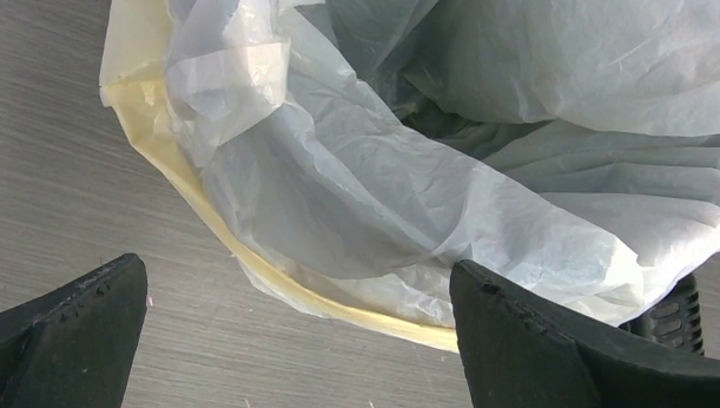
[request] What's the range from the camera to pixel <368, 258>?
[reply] 159 millimeters
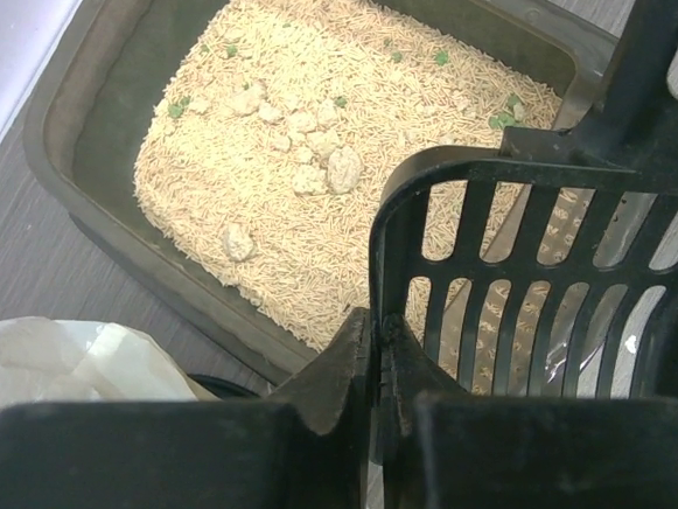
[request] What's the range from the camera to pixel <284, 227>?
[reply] 351 millimeters
